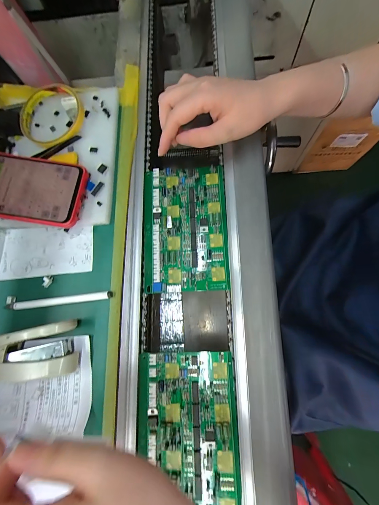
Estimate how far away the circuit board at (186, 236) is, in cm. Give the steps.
Opposite edges: (186, 168), (186, 291)
Physical span: about 14.7 cm
Apparent span = 291 - 168 = 123 px
Focal length: about 240 px
Depth = focal length * physical span / apparent span = 240 * 14.7 / 123 = 28.7 cm
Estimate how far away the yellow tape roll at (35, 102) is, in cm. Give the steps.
Opposite edges: (20, 116), (84, 116)
Physical span: about 8.1 cm
Apparent span = 84 - 20 = 64 px
Depth = focal length * physical span / apparent span = 240 * 8.1 / 64 = 30.4 cm
